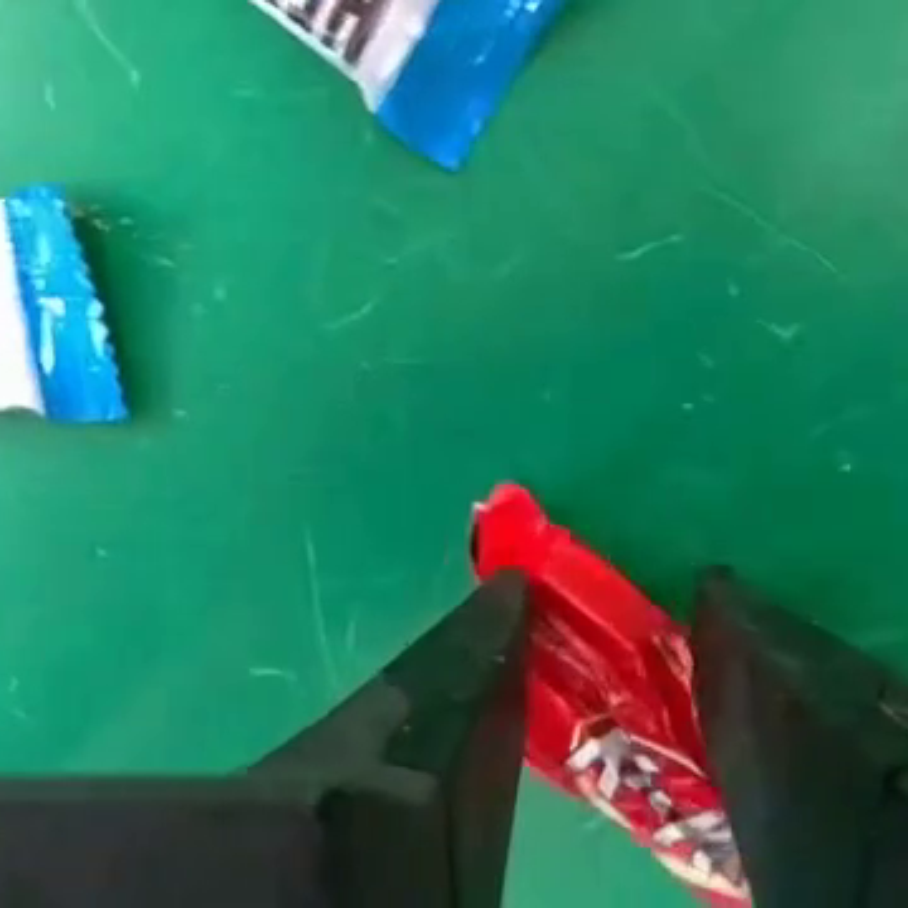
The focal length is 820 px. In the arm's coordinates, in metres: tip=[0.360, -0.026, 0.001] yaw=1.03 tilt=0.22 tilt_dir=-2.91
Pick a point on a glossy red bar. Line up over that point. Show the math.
Glossy red bar: pixel (609, 707)
Where the gripper would land: (612, 604)
Offset right in the picture ≈ 0.000 m
Offset up in the picture ≈ -0.014 m
Picture right, in the arm's axes = (cos(yaw), sin(yaw)) = (cos(1.03), sin(1.03)) = (0.515, 0.857)
Picture up, in the arm's axes = (-sin(yaw), cos(yaw)) = (-0.857, 0.515)
Move = offset right × picture right + offset up × picture up = 0.000 × (0.515, 0.857) + (-0.014) × (-0.857, 0.515) = (0.012, -0.007) m
New position = tip + move = (0.360, -0.026) + (0.012, -0.007) = (0.372, -0.033) m
Length of the move = √(0.012² + (-0.007)²) = 0.014 m
Lined up before moving (within 0.02 m)? 0.014 < 0.02, so yes
